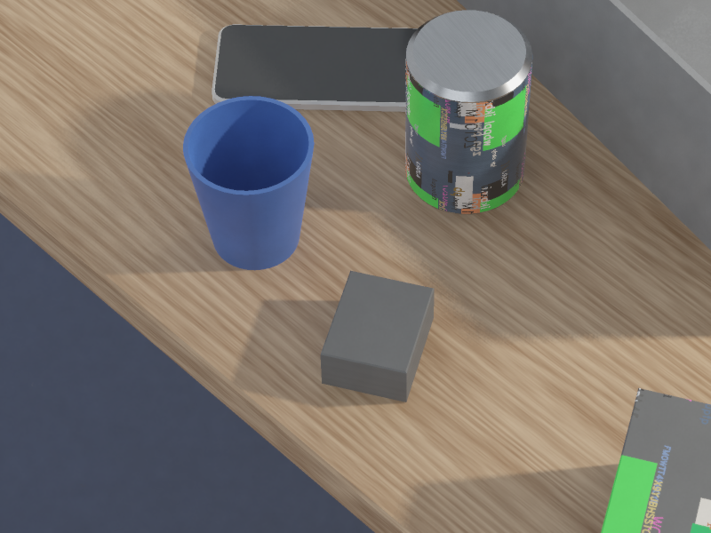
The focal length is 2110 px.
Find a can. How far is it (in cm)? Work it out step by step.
Pixel: (467, 111)
Opposite edges: (464, 214), (470, 10)
Size in the image = sqrt((470 - 464)^2 + (214 - 10)^2) = 204 px
Actual size: about 12.6 cm
Distance = focal length * actual size / size in the image = 2110 * 12.6 / 204 = 130.3 cm
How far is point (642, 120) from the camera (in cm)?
127.4
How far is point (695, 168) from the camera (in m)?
1.247
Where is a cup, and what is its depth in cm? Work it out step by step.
Pixel: (249, 162)
Opposite edges: (232, 98), (286, 258)
Size in the image = sqrt((286 - 232)^2 + (258 - 98)^2) = 169 px
Actual size: about 10.2 cm
Distance = focal length * actual size / size in the image = 2110 * 10.2 / 169 = 127.3 cm
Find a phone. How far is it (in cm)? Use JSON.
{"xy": [314, 66], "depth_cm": 136.5}
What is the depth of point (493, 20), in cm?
124.6
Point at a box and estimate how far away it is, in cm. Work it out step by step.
Pixel: (378, 336)
Opposite edges: (364, 392), (389, 279)
Size in the image = sqrt((389 - 364)^2 + (392 - 279)^2) = 116 px
Actual size: about 6.8 cm
Distance = focal length * actual size / size in the image = 2110 * 6.8 / 116 = 123.7 cm
